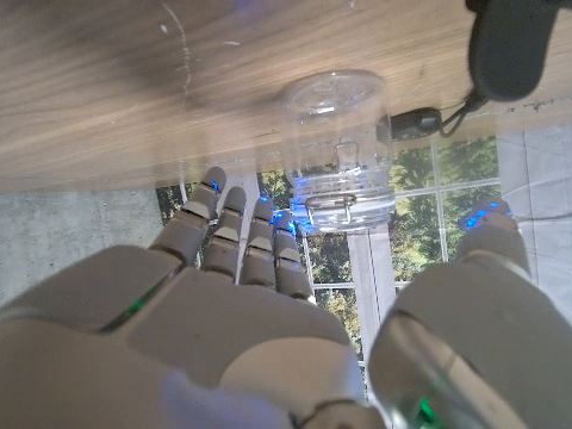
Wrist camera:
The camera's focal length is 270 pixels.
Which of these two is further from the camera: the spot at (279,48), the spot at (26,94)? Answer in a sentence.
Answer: That's the spot at (26,94).
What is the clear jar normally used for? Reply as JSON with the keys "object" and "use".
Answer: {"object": "clear jar", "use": "storing food or small items"}
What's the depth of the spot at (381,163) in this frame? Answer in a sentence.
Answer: It's 0.173 m away.
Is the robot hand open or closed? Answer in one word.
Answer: Open
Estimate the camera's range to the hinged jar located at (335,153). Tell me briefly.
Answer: Somewhere near 0.171 m.
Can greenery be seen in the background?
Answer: Yes, there is greenery in the background.
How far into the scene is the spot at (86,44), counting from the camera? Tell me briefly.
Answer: Somewhere near 0.118 m.
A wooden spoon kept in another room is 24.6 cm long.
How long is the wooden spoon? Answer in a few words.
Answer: 24.6 cm long
